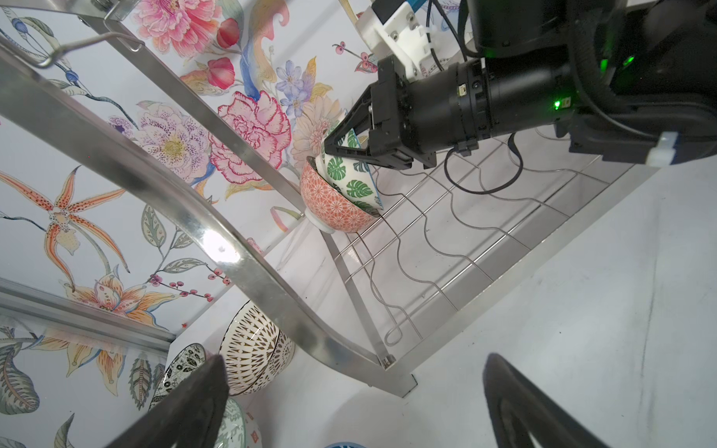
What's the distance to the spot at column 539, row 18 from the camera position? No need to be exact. Maybe 0.13 m.
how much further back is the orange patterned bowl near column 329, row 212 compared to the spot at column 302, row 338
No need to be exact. Close to 0.13 m.
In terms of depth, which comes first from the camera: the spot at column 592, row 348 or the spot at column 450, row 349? That's the spot at column 592, row 348.
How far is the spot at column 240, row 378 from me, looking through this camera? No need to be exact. Approximately 0.34 m.
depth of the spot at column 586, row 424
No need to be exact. Looks like 0.18 m.
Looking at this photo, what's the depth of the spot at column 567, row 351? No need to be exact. 0.20 m.
